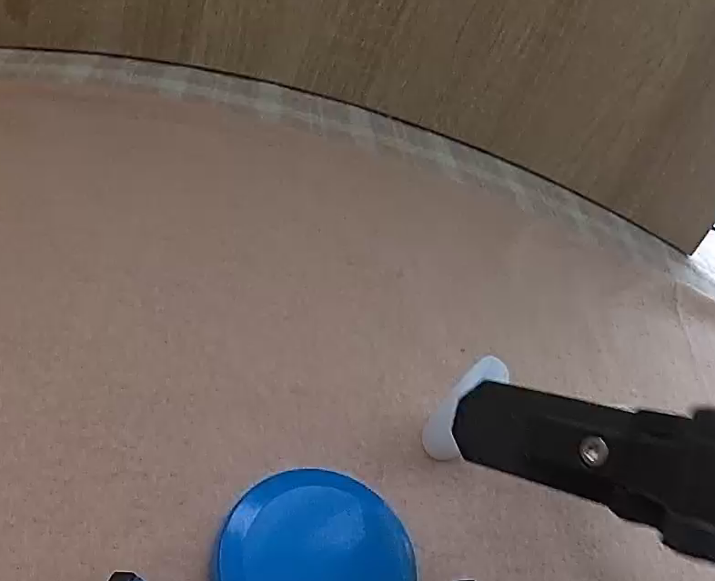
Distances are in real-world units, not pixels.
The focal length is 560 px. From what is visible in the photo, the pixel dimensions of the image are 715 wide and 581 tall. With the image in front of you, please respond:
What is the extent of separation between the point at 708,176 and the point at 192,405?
1.269ft

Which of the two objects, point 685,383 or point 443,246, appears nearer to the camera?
point 443,246

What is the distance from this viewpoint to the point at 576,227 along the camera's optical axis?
0.318 meters

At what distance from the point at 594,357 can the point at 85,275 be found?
20.6cm

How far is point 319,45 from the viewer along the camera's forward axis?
278mm

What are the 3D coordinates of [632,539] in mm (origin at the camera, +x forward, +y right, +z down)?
(175, 105, 85)

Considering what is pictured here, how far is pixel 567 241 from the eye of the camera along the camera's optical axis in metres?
0.295

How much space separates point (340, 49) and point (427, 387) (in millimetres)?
193

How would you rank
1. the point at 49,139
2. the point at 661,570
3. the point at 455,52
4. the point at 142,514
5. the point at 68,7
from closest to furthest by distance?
the point at 142,514 < the point at 661,570 < the point at 49,139 < the point at 68,7 < the point at 455,52

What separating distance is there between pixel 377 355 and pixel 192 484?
7.6cm

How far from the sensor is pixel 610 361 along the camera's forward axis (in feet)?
0.786

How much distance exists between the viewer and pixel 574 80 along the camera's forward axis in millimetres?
304

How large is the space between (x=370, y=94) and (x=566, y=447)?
245 millimetres

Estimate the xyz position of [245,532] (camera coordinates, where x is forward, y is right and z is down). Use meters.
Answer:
(0.113, -0.024, 0.053)

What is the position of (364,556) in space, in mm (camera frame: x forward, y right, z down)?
(120, 2, 61)

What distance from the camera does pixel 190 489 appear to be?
12.7 centimetres

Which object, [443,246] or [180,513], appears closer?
[180,513]

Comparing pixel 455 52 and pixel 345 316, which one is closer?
pixel 345 316

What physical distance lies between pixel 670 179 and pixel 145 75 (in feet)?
1.103

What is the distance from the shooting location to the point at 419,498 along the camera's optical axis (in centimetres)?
15.2

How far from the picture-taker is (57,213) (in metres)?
0.172

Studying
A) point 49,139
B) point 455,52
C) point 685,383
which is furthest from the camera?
point 455,52

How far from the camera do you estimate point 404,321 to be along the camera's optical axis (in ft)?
0.649
